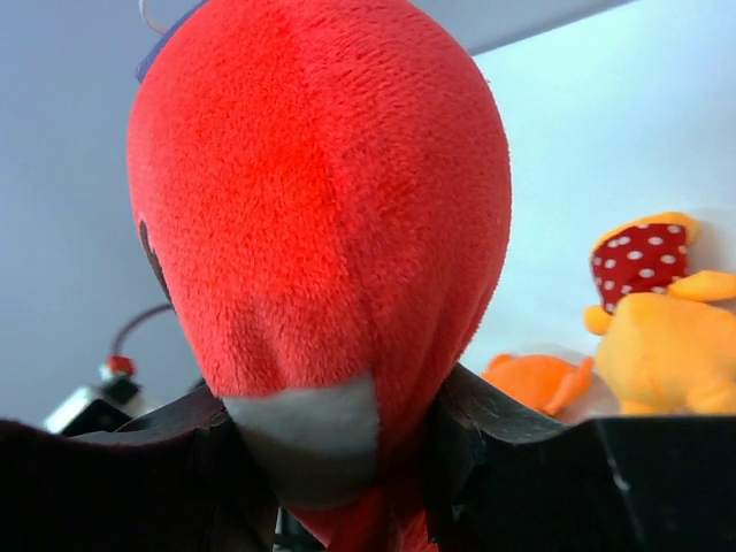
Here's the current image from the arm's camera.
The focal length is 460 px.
farther item, the spot at pixel (128, 198) vs the spot at pixel (470, 255): The spot at pixel (128, 198)
the red shark seen at (323, 207) observed depth: 7.0 cm
the spot at pixel (354, 122) depth value: 7.0 cm
the spot at pixel (482, 281) distance from lens: 8.5 cm
depth of the spot at pixel (97, 29): 66.0 cm
depth reading for the spot at pixel (125, 56): 68.4 cm
Euclidean the spot at pixel (370, 257)–the red shark seen at (323, 207): 1.1 cm
